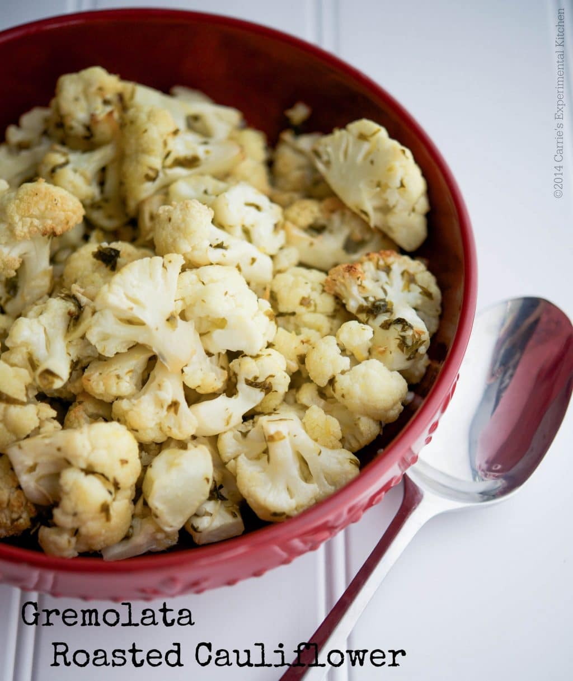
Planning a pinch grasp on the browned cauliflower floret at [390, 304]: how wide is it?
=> approximately 3.4 cm
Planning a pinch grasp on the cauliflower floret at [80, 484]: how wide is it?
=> approximately 4.1 cm
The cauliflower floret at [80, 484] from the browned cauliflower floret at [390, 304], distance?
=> approximately 14.4 cm
